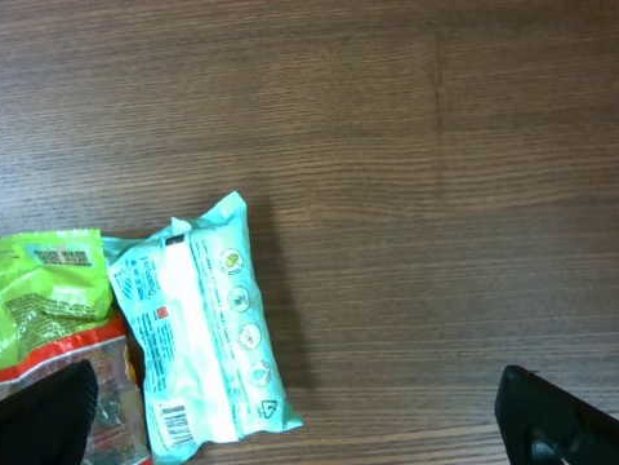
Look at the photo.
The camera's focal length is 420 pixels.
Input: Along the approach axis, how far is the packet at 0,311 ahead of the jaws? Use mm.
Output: Around 114 millimeters to go.
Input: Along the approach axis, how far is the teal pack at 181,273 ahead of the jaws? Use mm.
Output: Around 107 millimeters to go.
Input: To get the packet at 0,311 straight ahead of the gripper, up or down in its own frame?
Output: To aim directly at the packet at 0,311, the end effector must shift, in its own frame, down.
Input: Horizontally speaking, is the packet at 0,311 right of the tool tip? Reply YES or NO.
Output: NO
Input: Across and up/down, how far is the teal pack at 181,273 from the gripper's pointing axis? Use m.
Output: Move the gripper 0.058 meters left and 0.033 meters down.
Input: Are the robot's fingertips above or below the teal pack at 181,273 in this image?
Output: The robot's fingertips appear below the teal pack at 181,273 in the image.
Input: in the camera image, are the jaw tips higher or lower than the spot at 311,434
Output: In the camera image, the jaw tips appear higher than the spot at 311,434.
